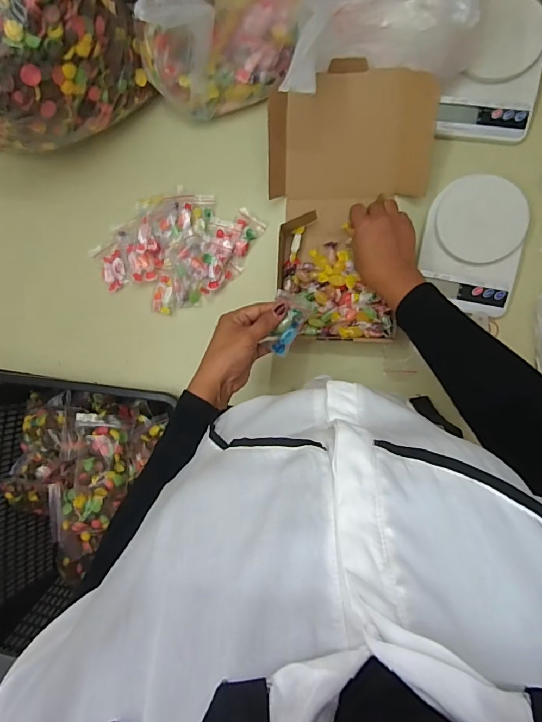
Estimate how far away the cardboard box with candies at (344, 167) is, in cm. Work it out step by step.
Edge pixels: (358, 59), (322, 339)
Physical span ≈ 39.0 cm
Apparent span = √((358 - 322)² + (339 - 59)²) = 282 px
Focal length ≈ 430 px
Depth = focal length × physical span / apparent span = 430 × 39.0 / 282 = 59.5 cm
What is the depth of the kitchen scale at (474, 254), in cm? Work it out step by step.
Edge pixels: (496, 175), (463, 311)
Physical span ≈ 18.9 cm
Apparent span = √((496 - 463)² + (311 - 175)²) = 140 px
Depth = focal length × physical span / apparent span = 430 × 18.9 / 140 = 58.0 cm
